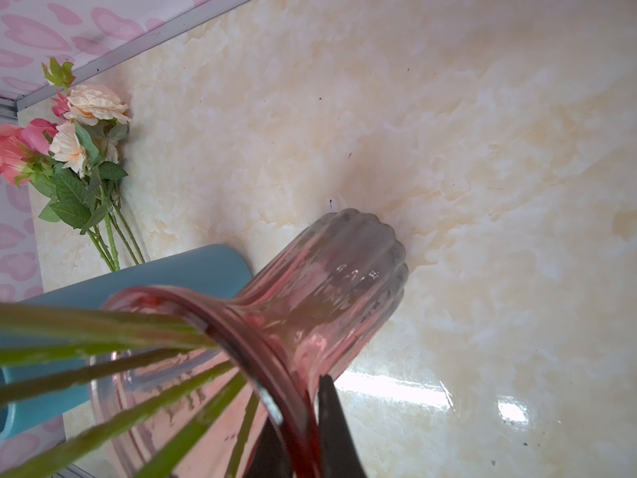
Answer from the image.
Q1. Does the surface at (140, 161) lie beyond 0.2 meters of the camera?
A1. yes

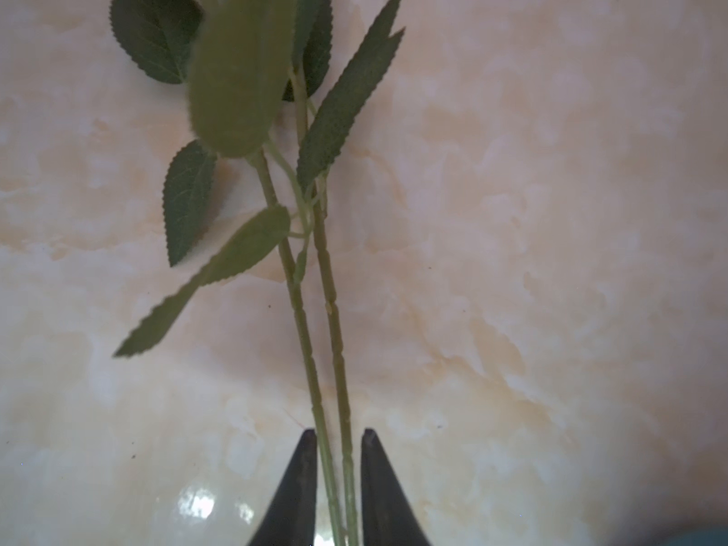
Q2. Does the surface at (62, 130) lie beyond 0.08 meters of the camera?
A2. yes

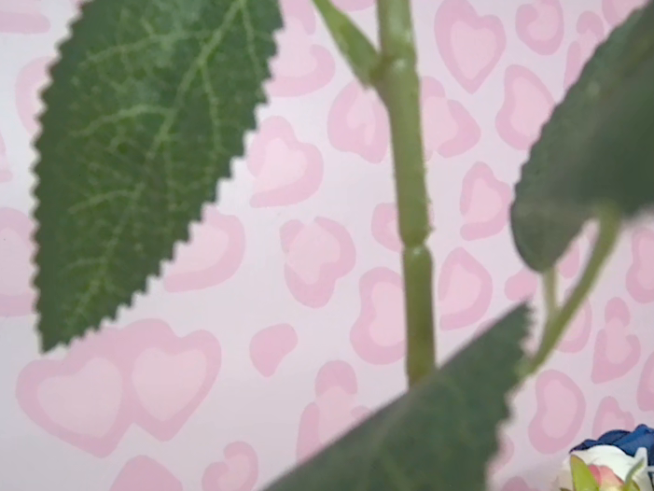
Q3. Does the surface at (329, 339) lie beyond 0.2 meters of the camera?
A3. yes

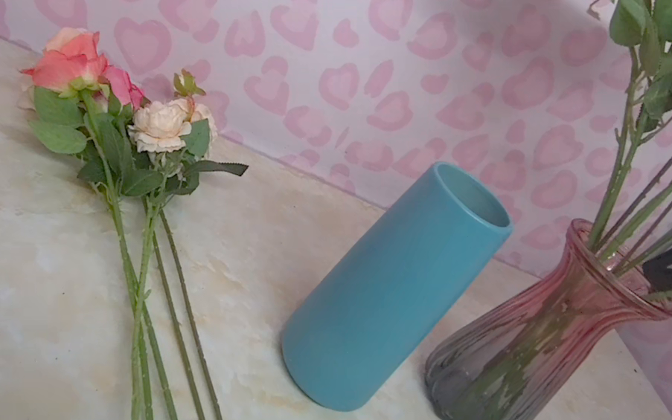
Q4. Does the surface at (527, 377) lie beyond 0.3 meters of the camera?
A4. yes

